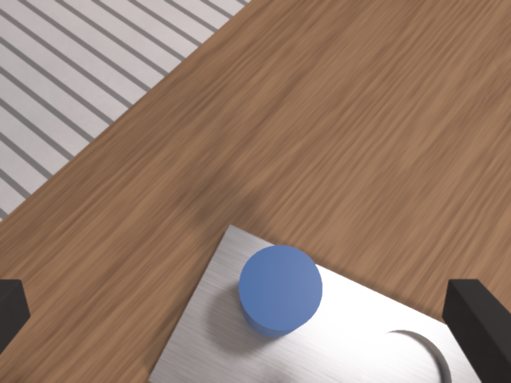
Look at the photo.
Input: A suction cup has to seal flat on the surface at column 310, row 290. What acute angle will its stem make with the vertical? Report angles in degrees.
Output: 0 deg.
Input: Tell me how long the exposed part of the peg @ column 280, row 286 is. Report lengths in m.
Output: 0.048 m.
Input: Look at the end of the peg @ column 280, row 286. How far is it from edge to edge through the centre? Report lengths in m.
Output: 0.033 m.
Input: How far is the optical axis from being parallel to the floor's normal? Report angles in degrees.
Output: 22 deg.
